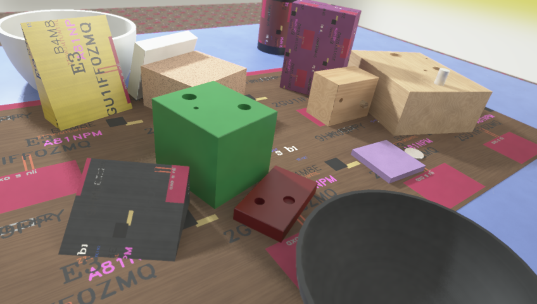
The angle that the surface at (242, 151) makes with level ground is 90 deg.
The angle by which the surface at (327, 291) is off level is 33 deg.
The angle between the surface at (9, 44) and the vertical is 4 deg.
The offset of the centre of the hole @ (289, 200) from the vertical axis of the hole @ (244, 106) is 6.6 cm.
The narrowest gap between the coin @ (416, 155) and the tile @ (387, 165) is 0.7 cm.
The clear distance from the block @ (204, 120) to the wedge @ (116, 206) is 0.9 cm.
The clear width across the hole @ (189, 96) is 1.3 cm.
